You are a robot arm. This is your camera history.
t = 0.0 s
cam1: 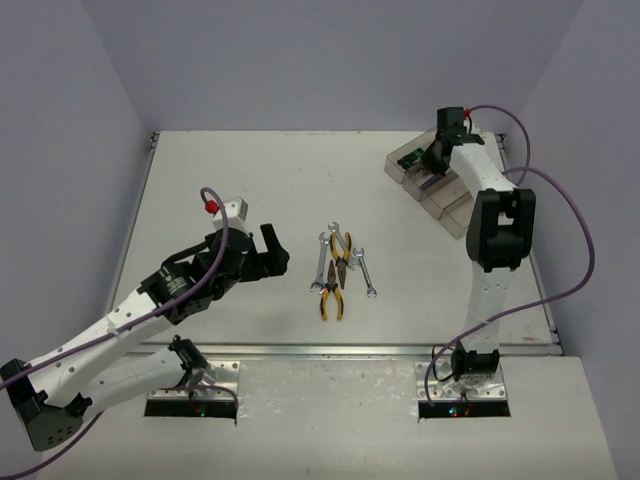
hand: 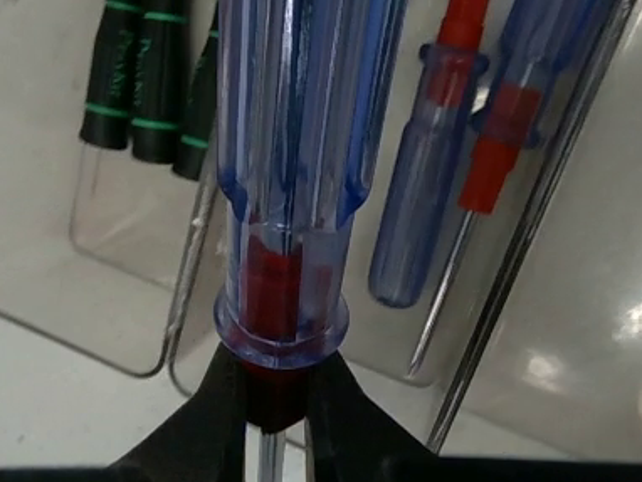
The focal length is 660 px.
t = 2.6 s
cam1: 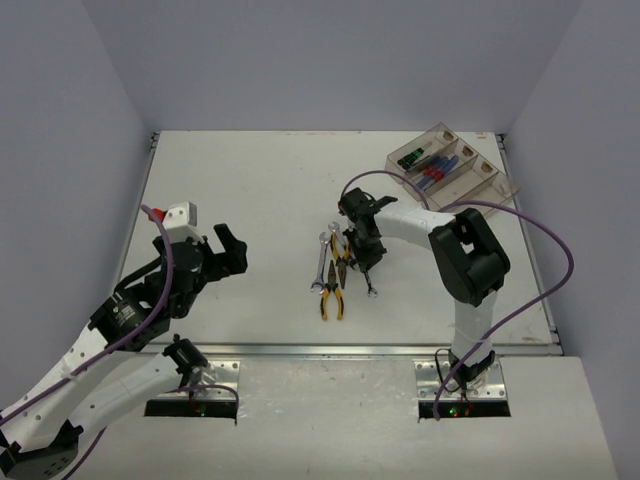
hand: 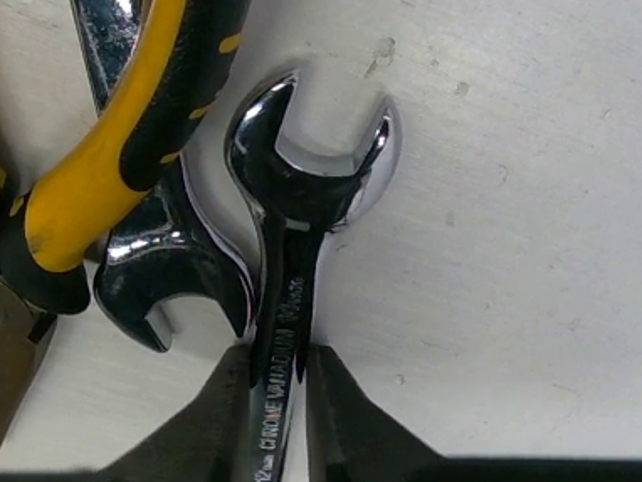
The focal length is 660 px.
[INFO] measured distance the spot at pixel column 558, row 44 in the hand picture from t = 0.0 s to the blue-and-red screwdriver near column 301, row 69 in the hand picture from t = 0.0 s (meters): 0.121
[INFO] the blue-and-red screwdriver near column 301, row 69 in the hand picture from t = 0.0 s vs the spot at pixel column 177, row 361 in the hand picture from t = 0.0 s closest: blue-and-red screwdriver near column 301, row 69 in the hand picture from t = 0.0 s
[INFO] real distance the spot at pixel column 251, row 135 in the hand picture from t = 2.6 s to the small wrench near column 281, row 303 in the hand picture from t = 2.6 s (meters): 0.038
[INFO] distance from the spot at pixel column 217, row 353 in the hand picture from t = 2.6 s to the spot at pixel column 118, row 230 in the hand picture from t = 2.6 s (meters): 0.041
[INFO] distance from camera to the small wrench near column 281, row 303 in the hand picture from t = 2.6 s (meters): 0.133
